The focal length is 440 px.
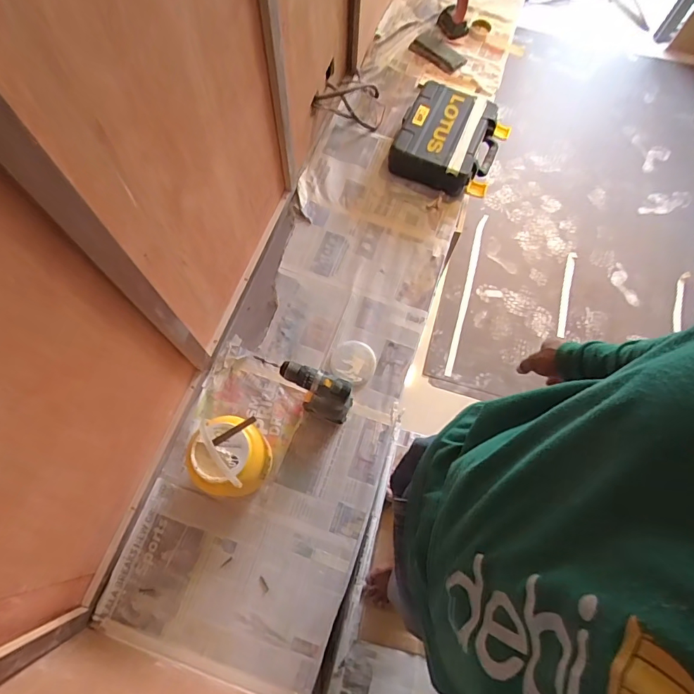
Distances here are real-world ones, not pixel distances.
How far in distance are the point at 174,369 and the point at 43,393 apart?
0.394 meters

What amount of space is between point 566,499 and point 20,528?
29.93 inches

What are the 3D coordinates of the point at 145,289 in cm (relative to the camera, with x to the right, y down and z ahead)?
(-34.2, -9.7, 74.4)

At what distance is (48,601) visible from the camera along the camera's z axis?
2.594 ft

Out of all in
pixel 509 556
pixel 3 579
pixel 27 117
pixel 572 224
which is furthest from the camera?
pixel 572 224

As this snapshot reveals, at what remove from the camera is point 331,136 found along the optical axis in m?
1.425

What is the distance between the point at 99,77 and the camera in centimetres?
54.2

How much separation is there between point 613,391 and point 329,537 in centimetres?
86.7

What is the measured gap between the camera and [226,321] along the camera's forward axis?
1.180m

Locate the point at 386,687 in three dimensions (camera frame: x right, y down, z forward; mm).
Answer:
(105, 895, 1153)

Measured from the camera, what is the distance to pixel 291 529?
3.367 feet

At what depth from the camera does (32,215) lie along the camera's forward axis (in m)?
0.512

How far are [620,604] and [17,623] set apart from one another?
917 mm

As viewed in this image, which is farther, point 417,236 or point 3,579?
point 417,236

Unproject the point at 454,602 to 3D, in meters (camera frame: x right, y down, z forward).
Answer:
(0.085, 0.203, 0.347)

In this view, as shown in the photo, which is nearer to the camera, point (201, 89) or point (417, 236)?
point (201, 89)

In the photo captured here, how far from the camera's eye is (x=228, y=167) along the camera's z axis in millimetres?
929

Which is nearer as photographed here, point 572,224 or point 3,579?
point 3,579

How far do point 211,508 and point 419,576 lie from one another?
2.260 feet

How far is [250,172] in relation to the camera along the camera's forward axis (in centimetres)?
105.5

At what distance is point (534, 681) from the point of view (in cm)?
24.6

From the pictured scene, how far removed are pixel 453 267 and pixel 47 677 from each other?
1944 mm

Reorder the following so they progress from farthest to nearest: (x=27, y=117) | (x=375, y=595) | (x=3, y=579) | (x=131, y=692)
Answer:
(x=375, y=595) > (x=131, y=692) > (x=3, y=579) > (x=27, y=117)
